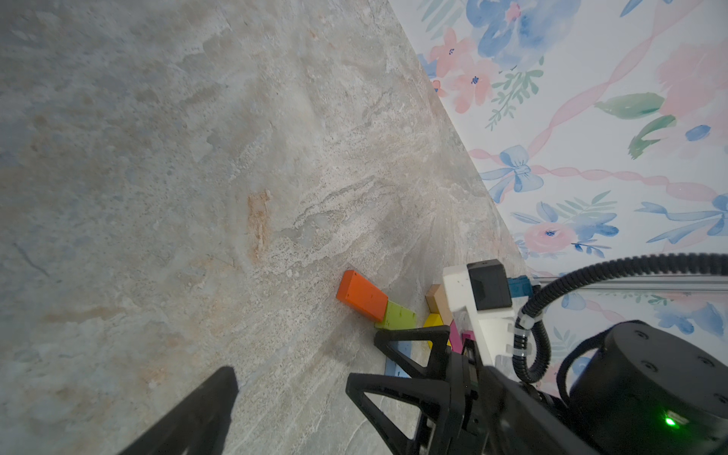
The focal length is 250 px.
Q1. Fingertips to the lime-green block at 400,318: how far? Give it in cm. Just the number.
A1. 20.8

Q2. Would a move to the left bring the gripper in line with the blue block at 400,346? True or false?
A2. false

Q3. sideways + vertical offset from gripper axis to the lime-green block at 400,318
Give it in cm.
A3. 4.8 to the right and 12.8 down

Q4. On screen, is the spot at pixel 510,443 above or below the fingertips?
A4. below

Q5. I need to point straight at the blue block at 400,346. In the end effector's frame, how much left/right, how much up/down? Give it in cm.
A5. 4.8 to the right and 15.3 down

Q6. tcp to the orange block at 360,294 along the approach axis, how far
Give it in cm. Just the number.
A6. 13.7

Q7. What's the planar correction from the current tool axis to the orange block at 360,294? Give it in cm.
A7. 0.2 to the right and 7.9 down

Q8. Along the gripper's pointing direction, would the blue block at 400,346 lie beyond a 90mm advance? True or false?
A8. true

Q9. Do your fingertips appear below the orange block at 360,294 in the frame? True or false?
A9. true

